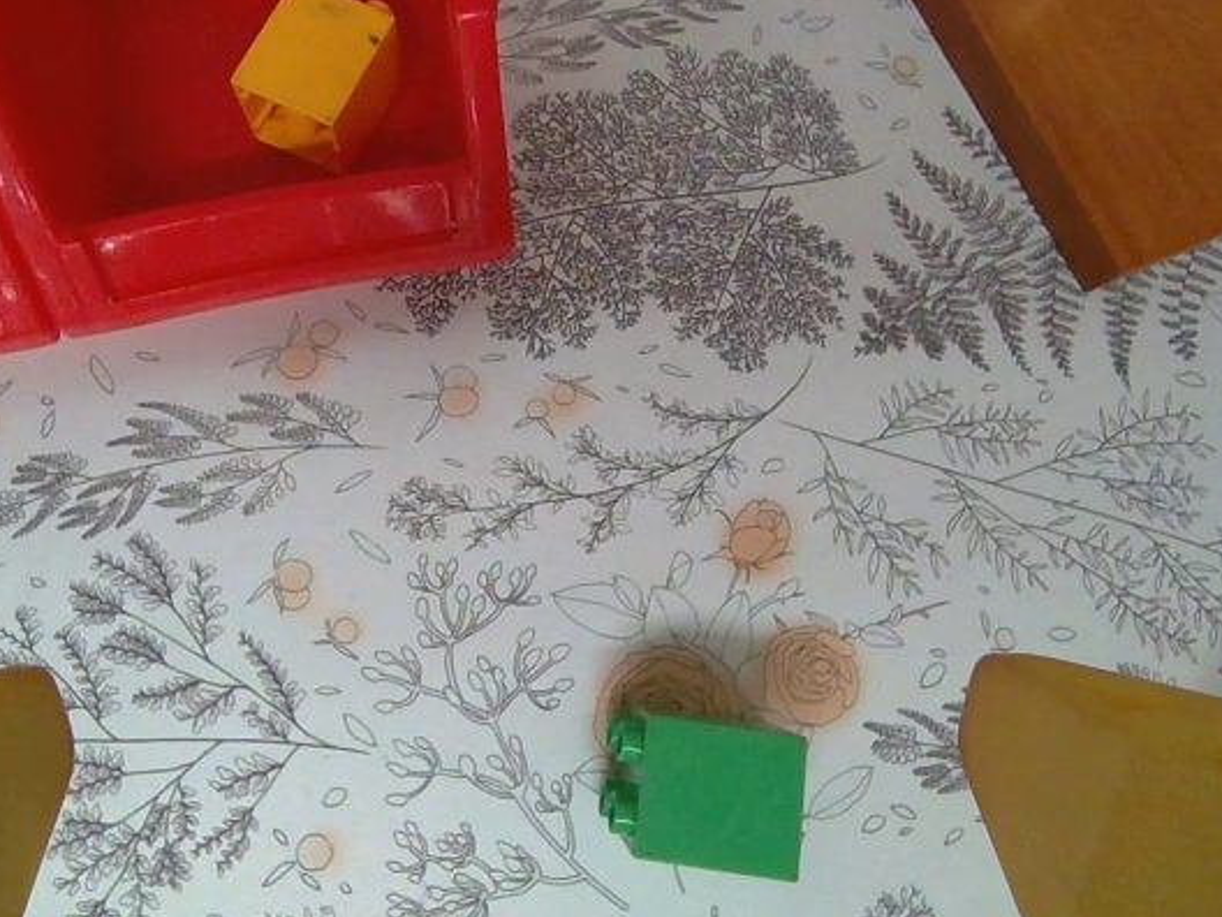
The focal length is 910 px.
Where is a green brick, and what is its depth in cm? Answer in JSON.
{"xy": [702, 795], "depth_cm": 20.7}
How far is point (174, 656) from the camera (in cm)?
24.0
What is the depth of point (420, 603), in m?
0.246
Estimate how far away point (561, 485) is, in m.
0.256
